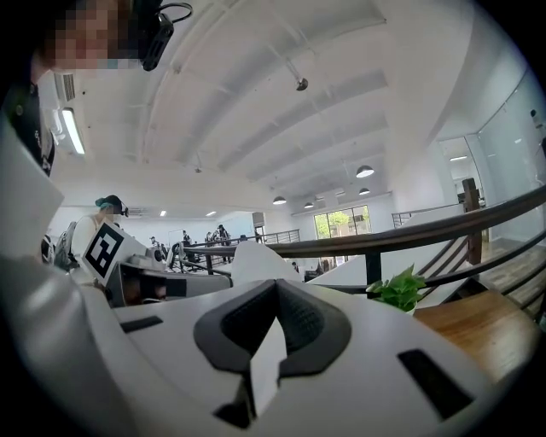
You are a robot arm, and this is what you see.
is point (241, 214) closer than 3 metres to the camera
no
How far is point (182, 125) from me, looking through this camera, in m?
roughly 2.21 metres
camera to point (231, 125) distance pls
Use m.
roughly 2.63 metres
